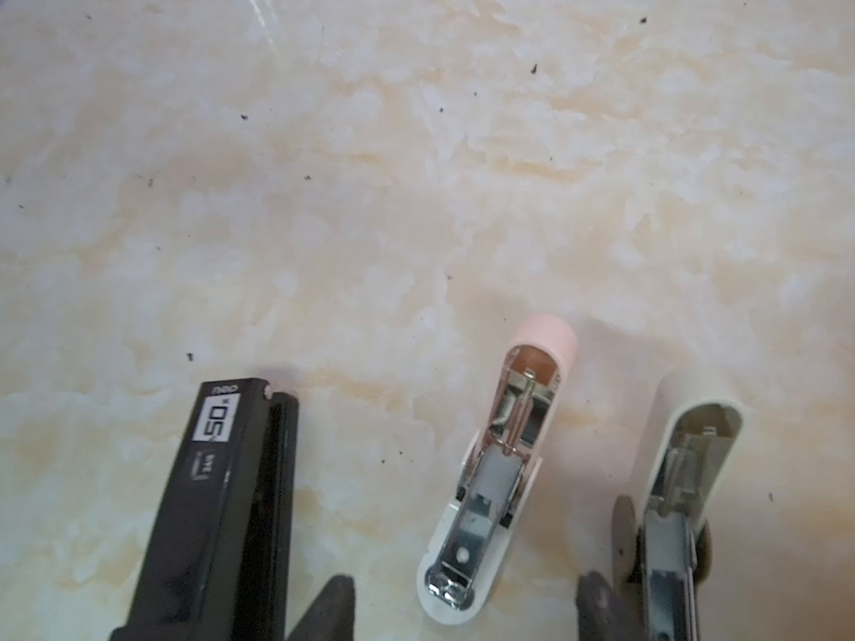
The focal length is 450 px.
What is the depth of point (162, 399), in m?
0.214
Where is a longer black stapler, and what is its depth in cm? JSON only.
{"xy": [218, 531], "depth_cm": 14.7}
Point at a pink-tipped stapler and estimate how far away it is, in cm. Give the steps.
Pixel: (489, 489)
Edge pixels: (438, 621), (561, 319)
Apparent size = √((561 − 438)² + (621 − 319)²) = 326 px
Actual size ≈ 11.5 cm
Distance = focal length × actual size / apparent size = 450 × 11.5 / 326 = 15.9 cm
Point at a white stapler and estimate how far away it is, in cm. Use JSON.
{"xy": [692, 468], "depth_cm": 14.0}
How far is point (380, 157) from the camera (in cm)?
26.5
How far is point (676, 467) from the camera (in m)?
0.141
